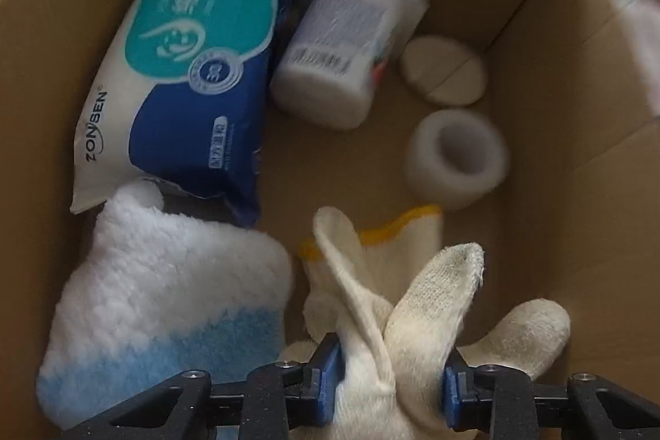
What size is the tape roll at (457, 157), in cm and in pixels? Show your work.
Physical size ~ 4.7 cm
Edge pixels: (427, 116), (479, 199)
Size in the image = sqrt((479 - 427)**2 + (199 - 116)**2) = 98 px
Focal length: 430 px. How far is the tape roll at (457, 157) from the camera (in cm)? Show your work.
Depth = focal length * physical size / size in the image = 430 * 4.7 / 98 = 20.6 cm
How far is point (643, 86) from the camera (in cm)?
13.1
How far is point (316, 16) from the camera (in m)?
0.164
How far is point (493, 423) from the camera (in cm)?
7.8
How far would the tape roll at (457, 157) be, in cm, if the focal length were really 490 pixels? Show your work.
Depth = focal length * physical size / size in the image = 490 * 4.7 / 98 = 23.5 cm
